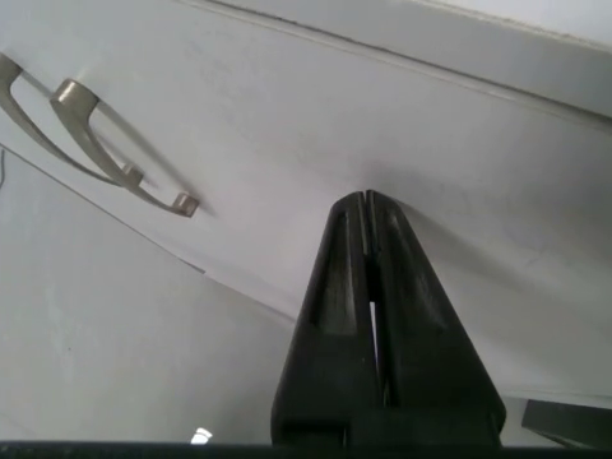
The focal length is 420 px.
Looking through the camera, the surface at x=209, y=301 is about 1.055 m away.
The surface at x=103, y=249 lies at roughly 1.175 m from the camera.
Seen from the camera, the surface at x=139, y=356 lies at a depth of 1.035 m.
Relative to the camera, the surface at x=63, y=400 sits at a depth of 1.030 m.
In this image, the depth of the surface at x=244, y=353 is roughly 0.987 m.
